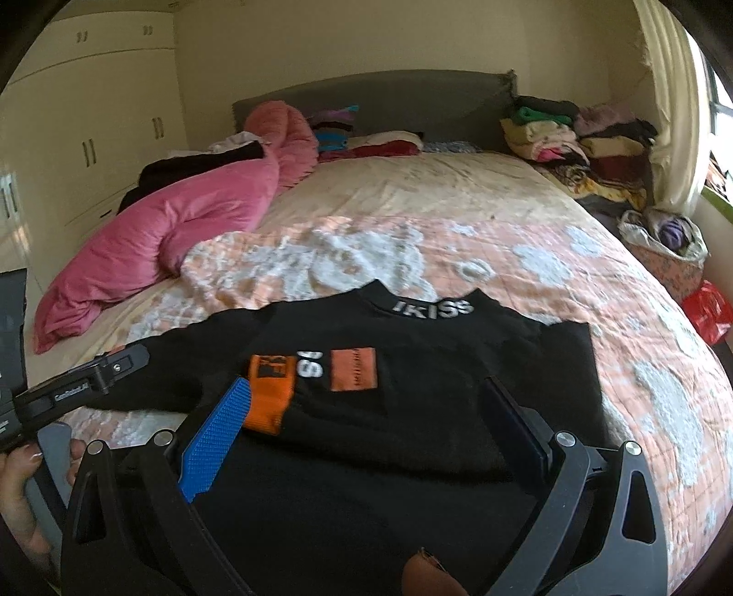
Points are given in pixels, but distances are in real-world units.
<question>Can you estimate how far point 434,96 is from point 500,117? A rough figure will do. Use a full sentence.</question>
<answer>From point 500,117 to point 434,96 it is 0.5 meters.</answer>
<question>In this picture, how far from the camera is point 434,96? A rough figure will do. Use a full sentence.</question>
<answer>The distance from the camera to point 434,96 is 1.5 meters.</answer>
<question>What's the depth to point 500,117? A rough figure will do. Use a full sentence.</question>
<answer>The camera sees point 500,117 at a depth of 1.4 meters.</answer>
<question>the depth at point 492,142? A rough figure will do. Use a full sentence.</question>
<answer>Along the camera's viewing axis, point 492,142 is 1.5 meters out.</answer>
<question>Please give distance of point 279,65 from point 492,142. A rough figure will do. Use a full sentence.</question>
<answer>The distance from point 279,65 to point 492,142 is 1.8 meters.</answer>
<question>Is point 541,136 more remote from the camera than point 429,394? Yes or no?</question>
<answer>Yes</answer>
<question>Estimate the camera's range to point 279,65. A rough figure will do. Use a full sentence.</question>
<answer>The z-distance from the camera to point 279,65 is 1.6 meters.</answer>
<question>How far is point 328,415 from point 429,394? A rough figure will do. Use a full sentence.</question>
<answer>Going straight from point 328,415 to point 429,394 covers 0.1 meters.</answer>
